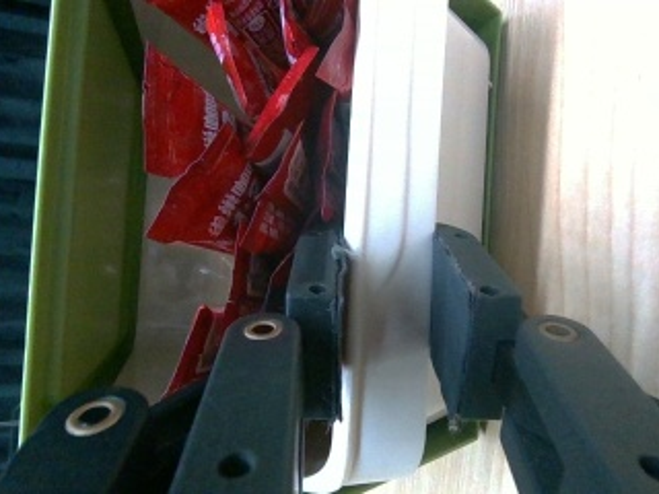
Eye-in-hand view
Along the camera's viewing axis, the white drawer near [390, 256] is 3.4 in out.
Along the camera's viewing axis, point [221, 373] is 2.5 in out.
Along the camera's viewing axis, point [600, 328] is 4.1 in out.
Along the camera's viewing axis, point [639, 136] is 3.9 in out.
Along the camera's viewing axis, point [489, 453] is 5.4 in out.
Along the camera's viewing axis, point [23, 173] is 69.5 in out.
